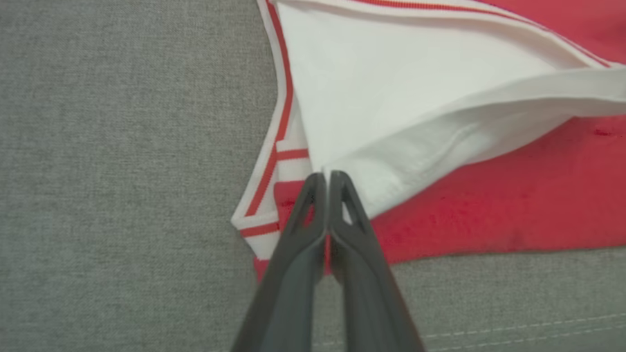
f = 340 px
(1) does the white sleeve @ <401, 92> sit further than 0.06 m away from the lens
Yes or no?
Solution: yes
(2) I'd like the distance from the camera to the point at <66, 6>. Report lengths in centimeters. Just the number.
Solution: 16.1
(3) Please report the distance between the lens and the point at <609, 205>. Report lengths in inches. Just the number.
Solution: 6.4
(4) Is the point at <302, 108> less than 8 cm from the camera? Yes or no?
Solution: no
